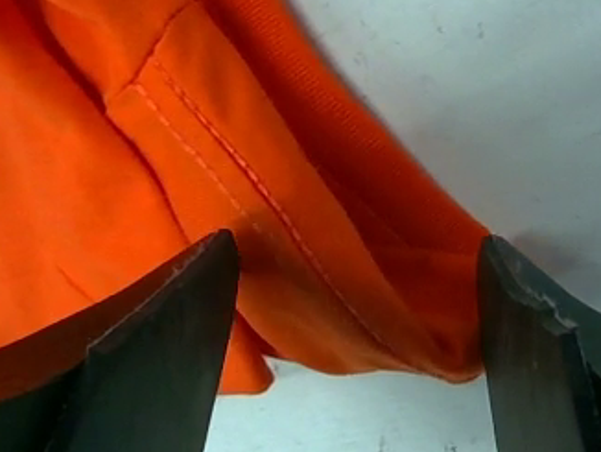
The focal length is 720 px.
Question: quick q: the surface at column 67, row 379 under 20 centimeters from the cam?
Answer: Yes.

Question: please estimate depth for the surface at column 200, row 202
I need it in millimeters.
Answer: It's about 161 millimeters away.

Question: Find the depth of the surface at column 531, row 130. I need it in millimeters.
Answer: It's roughly 138 millimeters from the lens.

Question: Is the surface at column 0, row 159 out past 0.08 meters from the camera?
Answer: Yes.

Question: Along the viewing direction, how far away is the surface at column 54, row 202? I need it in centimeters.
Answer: Estimated at 17.9 centimeters.

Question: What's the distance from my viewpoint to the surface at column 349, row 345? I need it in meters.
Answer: About 0.157 meters.

